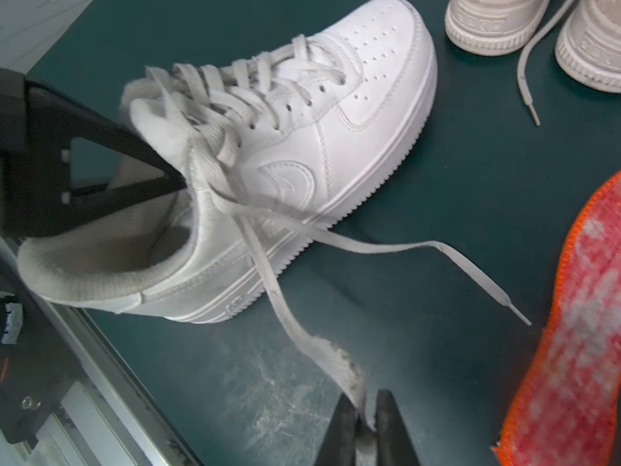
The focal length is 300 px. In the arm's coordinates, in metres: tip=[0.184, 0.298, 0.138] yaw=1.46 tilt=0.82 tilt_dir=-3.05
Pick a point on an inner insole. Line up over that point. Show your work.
Inner insole: at (616, 303)
Where the gripper would land: (371, 415)
Gap right in the picture ≈ 0.138 m
Gap up in the picture ≈ 0.048 m
Picture right, in the arm's axes = (cos(yaw), sin(yaw)) = (cos(1.46), sin(1.46)) = (0.111, 0.994)
Picture up, in the arm's axes = (-sin(yaw), cos(yaw)) = (-0.994, 0.111)
Move = gap right · picture right + gap up · picture up = 0.138 · (0.111, 0.994) + 0.048 · (-0.994, 0.111) = (-0.032, 0.143) m
New position = tip + move = (0.184, 0.298) + (-0.032, 0.143) = (0.152, 0.441) m
Distance to move = √((-0.032)² + 0.143²) = 0.147 m
Lined up before the move (within 0.02 m)? 0.147 ≥ 0.02, so no
